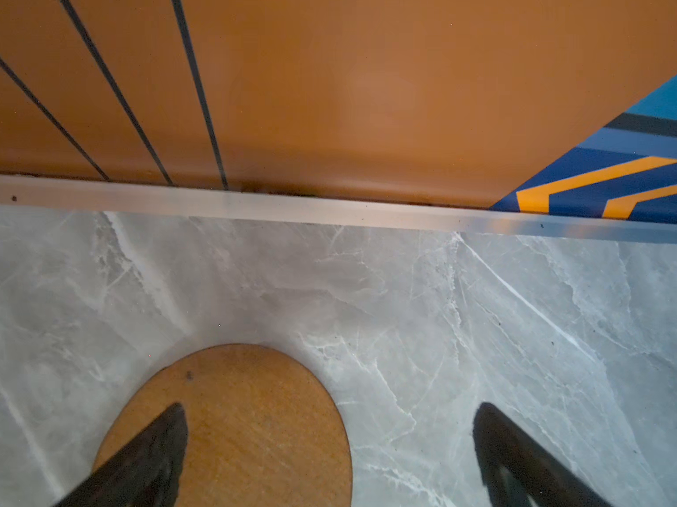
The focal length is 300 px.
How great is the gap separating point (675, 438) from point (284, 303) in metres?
0.256

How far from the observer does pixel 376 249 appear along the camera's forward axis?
0.614 ft

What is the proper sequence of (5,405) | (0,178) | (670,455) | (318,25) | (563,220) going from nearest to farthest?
(318,25), (5,405), (0,178), (670,455), (563,220)

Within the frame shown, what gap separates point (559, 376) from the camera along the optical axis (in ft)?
0.617

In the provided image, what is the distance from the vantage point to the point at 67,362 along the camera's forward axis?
13.7 centimetres

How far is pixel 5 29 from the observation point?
10.1cm

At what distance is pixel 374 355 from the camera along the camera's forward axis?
0.168 metres

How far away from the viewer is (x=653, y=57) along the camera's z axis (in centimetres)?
12.4

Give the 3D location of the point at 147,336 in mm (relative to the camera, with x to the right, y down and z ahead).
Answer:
(-96, 39, 147)

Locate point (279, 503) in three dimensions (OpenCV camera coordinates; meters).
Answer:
(-0.026, 0.103, 0.131)

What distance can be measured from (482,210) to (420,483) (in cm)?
18.1

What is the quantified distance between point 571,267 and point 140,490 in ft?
0.858

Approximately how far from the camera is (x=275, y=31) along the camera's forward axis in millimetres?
108

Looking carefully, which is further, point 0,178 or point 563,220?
point 563,220

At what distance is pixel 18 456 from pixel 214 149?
157 millimetres

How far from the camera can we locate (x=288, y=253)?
17.5cm

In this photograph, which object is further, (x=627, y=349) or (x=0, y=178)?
(x=627, y=349)

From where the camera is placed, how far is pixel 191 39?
108 mm

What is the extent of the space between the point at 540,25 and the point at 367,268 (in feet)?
0.415

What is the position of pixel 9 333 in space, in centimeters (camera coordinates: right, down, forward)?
(-15.4, 3.5, 13.5)

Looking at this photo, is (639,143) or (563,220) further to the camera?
(563,220)

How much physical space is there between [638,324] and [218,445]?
0.277m

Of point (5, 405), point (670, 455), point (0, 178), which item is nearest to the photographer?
point (5, 405)
